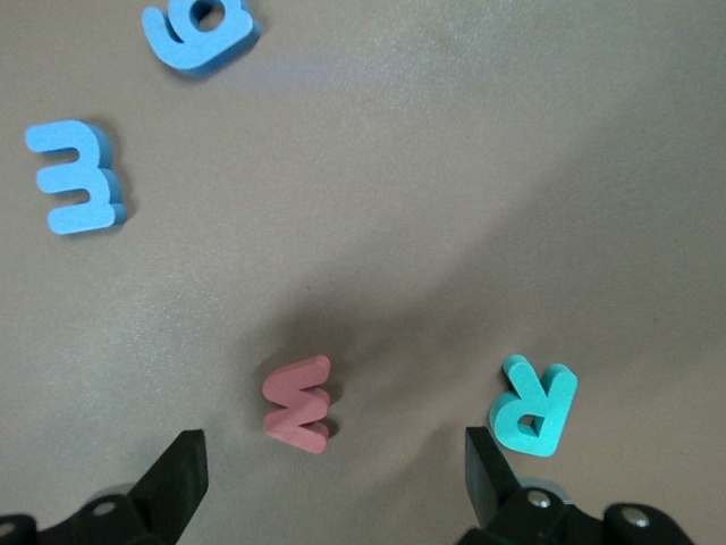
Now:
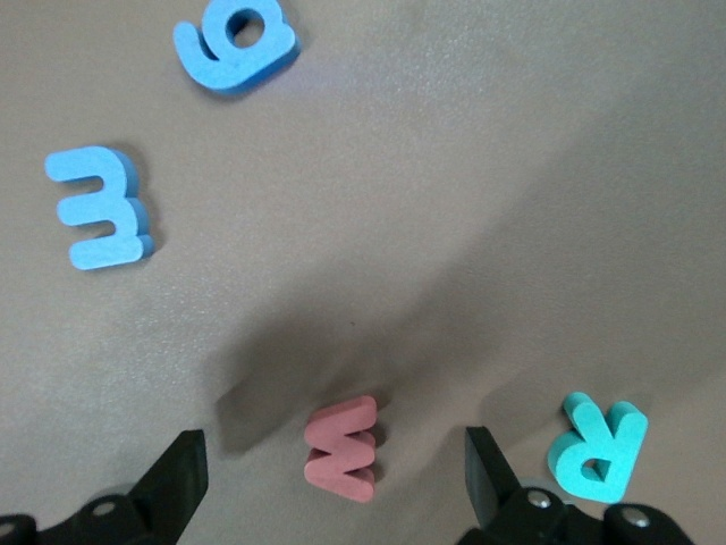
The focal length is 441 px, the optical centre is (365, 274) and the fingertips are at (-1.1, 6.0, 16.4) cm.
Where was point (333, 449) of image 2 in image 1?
[289, 403]
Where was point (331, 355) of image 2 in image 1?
[288, 317]
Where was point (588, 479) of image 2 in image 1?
[523, 434]
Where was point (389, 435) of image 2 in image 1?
[342, 392]
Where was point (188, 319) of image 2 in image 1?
[158, 282]
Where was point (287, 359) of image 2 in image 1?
[248, 320]
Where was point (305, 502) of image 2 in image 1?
[265, 453]
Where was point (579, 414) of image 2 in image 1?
[514, 373]
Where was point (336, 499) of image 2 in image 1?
[292, 450]
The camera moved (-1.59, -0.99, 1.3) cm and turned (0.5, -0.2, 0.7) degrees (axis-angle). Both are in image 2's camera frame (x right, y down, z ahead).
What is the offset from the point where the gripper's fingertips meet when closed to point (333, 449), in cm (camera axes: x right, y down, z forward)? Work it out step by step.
In image 1: (289, 403)
Lens distortion: small
Corrected for the turn = (289, 403) rotated by (-0.5, 0.2, -0.7) degrees = (292, 408)
Disparity in x = 292 - 333 = -41 px
Pixels from centre = 292 - 365 = -73 px
Depth = (focal length × move right - pixels from centre × move ahead) / disparity = (441 × (-1.59) - (-73) × 1.3) / (-41) = (-701.19 - (-94.9)) / (-41) = -606.29 / (-41) = 14.8 cm
Right of the camera = (x - centre x) × depth / focal length = (333 - 365) × 14.8 / 441 = -1.1 cm
Down from the camera = (y - centre y) × depth / focal length = (449 - 274) × 14.8 / 441 = 5.9 cm
Offset = (right, down, depth) - fingertips = (-1.1, 5.9, 14.8) - (-1.1, 6.0, 16.4) = (0.0, -0.1, -1.6) cm
Is that point where the fingertips would close? yes
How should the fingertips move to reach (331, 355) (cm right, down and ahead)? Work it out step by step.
In image 1: (288, 317)
Lens distortion: small
Corrected for the turn = (288, 317) rotated by (-0.5, 0.2, -0.7) degrees = (290, 322)
Disparity in x = 290 - 331 = -41 px
Pixels from centre = 290 - 365 = -75 px
Depth = (focal length × move right - pixels from centre × move ahead) / disparity = (441 × (-1.59) - (-75) × 1.3) / (-41) = (-701.19 - (-97.5)) / (-41) = -603.69 / (-41) = 14.7 cm
Right of the camera = (x - centre x) × depth / focal length = (331 - 365) × 14.7 / 441 = -1.1 cm
Down from the camera = (y - centre y) × depth / focal length = (355 - 274) × 14.7 / 441 = 2.7 cm
Offset = (right, down, depth) - fingertips = (-1.1, 2.7, 14.7) - (-1.1, 6.0, 16.4) = (0.0, -3.3, -1.7) cm
Is that point where the fingertips would close? no
